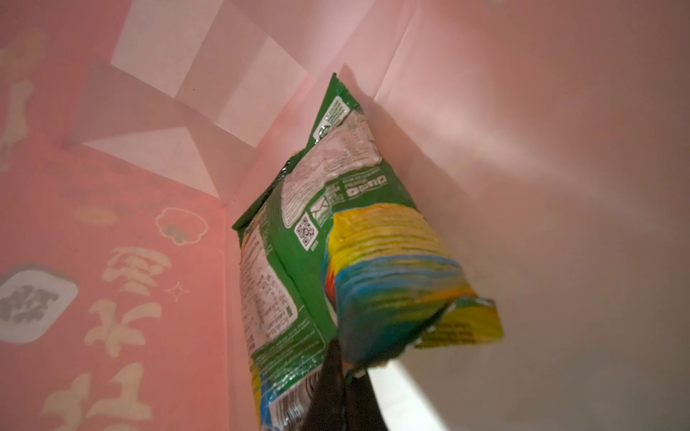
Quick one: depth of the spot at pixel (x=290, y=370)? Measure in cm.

Maybe 10.9 cm.

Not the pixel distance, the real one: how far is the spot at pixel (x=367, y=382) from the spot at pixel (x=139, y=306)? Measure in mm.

That's roughly 146 mm.

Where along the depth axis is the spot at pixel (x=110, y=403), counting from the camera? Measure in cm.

Its depth is about 11.4 cm.

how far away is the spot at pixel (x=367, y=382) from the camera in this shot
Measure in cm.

I'd say 7.1 cm.

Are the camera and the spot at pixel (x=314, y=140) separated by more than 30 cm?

no

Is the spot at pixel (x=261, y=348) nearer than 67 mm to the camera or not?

no

